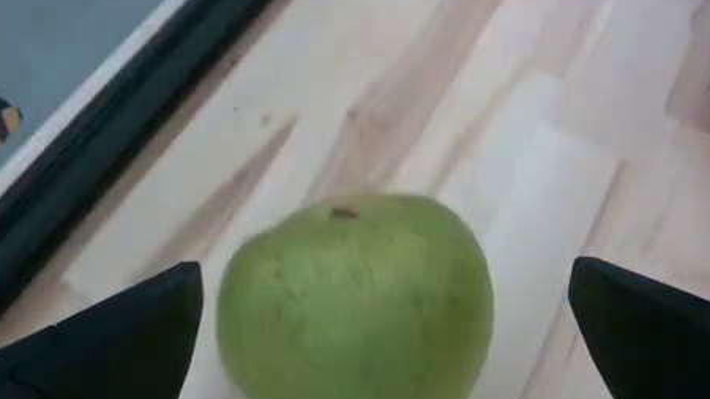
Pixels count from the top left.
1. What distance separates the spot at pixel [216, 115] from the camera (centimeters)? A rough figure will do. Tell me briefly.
The camera sees the spot at pixel [216, 115] at a depth of 22 cm.
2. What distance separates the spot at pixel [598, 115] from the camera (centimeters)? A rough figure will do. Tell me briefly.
The camera sees the spot at pixel [598, 115] at a depth of 22 cm.
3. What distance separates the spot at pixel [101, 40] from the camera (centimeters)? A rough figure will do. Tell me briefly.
The camera sees the spot at pixel [101, 40] at a depth of 124 cm.
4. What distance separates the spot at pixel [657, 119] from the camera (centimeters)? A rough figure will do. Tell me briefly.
The camera sees the spot at pixel [657, 119] at a depth of 22 cm.
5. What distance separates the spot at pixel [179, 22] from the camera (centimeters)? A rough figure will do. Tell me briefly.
The camera sees the spot at pixel [179, 22] at a depth of 22 cm.
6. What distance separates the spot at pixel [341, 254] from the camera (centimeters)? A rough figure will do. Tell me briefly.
The camera sees the spot at pixel [341, 254] at a depth of 12 cm.
